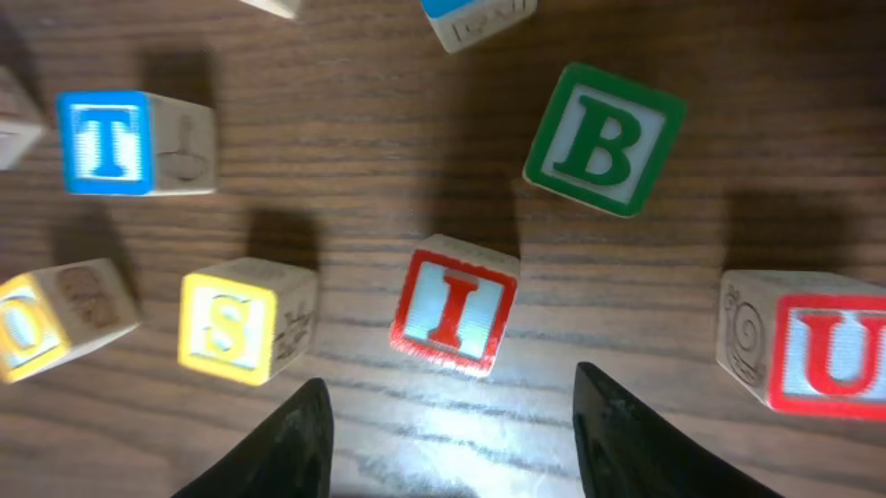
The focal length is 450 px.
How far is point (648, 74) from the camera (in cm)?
13.2
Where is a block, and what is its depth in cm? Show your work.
Location: (613, 122)
Opposite edges: (581, 202), (627, 80)
Size in the image = √((627 − 581)² + (202 − 80)²) = 130 px
Actual size ≈ 3.0 cm
Distance from the camera = focal length × actual size ÷ size in the image = 450 × 3.0 ÷ 130 = 10.4 cm
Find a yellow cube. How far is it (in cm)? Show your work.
Location: (247, 296)
Opposite edges: (182, 308), (312, 332)
Size in the image = √((312 − 182)² + (332 − 308)²) = 132 px
Actual size ≈ 4.1 cm
Distance from the camera = focal length × actual size ÷ size in the image = 450 × 4.1 ÷ 132 = 14.0 cm
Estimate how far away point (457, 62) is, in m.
0.141
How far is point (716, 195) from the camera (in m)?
0.133
